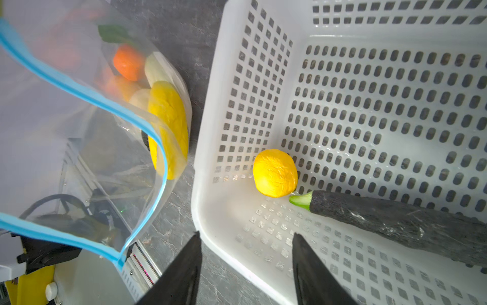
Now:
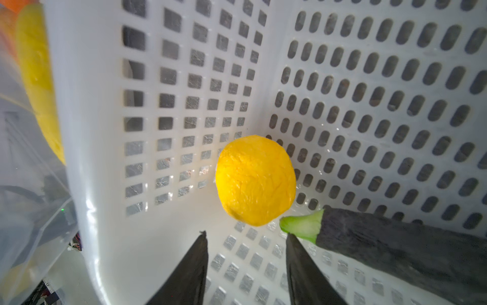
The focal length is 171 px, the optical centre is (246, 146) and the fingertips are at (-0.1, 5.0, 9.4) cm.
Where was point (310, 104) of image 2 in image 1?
[304, 133]
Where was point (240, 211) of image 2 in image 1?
[267, 186]
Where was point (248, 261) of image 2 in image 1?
[269, 221]
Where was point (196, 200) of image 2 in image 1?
[239, 185]
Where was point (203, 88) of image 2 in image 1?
[250, 123]
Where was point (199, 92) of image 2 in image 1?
[248, 125]
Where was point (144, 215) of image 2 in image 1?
[219, 185]
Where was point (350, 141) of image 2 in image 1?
[327, 153]
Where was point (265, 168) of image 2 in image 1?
[281, 163]
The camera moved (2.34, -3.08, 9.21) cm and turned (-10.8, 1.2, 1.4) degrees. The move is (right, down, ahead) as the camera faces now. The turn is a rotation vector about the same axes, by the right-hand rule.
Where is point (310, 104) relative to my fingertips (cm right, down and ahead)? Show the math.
Same point in image 1: (304, 133)
Lens distortion: small
Corrected for the turn = (304, 133) rotated by (10.8, -1.2, -1.4) degrees = (301, 98)
Disparity in x = 301 - 310 = -9 px, too small to triangulate
Depth by eye ≈ 12.4 cm
Right of the camera ≈ 4.6 cm
Down from the camera ≈ -2.8 cm
Offset = (right, down, depth) - fingertips = (4.6, -2.8, 12.4) - (-0.1, 5.0, 9.4) = (4.7, -7.8, 3.0) cm
Between the fingers? no
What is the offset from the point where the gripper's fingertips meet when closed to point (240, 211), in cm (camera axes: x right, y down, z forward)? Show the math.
Same point in image 1: (267, 186)
Lens distortion: small
Corrected for the turn = (267, 186) rotated by (10.8, -1.2, -1.4) degrees = (263, 153)
Disparity in y = 153 - 211 = -58 px
Pixels from centre = 153 - 146 = 7 px
Depth = (focal length · move down - pixels from centre · move ahead) / disparity = (171 · (-3.08) - 7 · 9.21) / (-58) = (-526.68 - 64.47) / (-58) = -591.15 / (-58) = 10.2 cm
Right of the camera ≈ -0.3 cm
Down from the camera ≈ 3.6 cm
Offset = (right, down, depth) - fingertips = (-0.3, 3.6, 10.2) - (-0.1, 5.0, 9.4) = (-0.2, -1.4, 0.8) cm
Between the fingers? maybe
